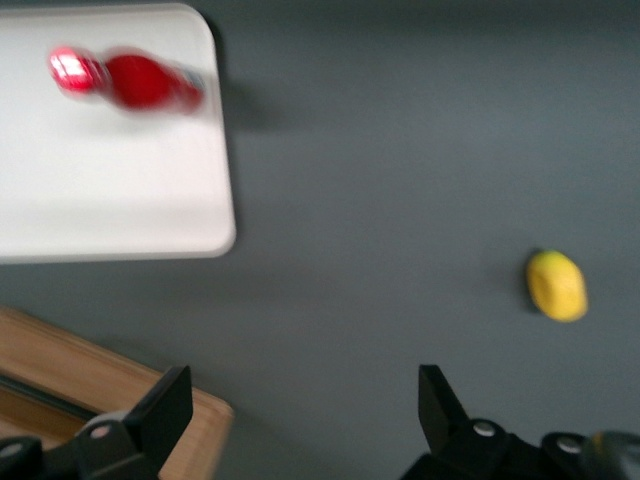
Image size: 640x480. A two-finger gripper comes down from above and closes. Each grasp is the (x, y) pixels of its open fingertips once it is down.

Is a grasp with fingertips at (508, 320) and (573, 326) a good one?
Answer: No

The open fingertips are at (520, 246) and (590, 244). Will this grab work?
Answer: No

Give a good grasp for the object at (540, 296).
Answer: [[517, 288], [585, 278]]

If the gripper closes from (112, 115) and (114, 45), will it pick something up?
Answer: Yes

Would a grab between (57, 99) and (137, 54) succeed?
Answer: Yes

